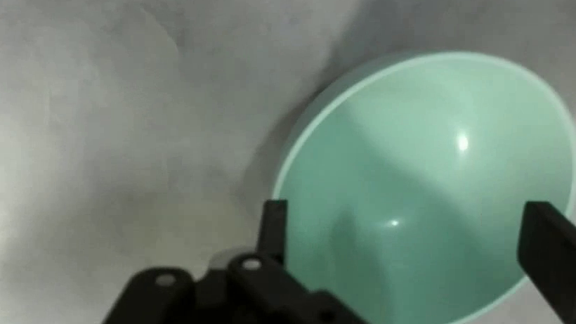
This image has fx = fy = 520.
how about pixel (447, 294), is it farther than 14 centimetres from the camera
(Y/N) Y
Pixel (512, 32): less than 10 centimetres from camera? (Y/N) N
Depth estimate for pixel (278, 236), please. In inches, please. approx. 5 inches
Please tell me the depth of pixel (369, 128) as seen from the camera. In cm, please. approx. 28 centimetres
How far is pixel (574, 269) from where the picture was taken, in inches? approx. 5 inches
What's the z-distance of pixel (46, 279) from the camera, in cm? approx. 31 centimetres
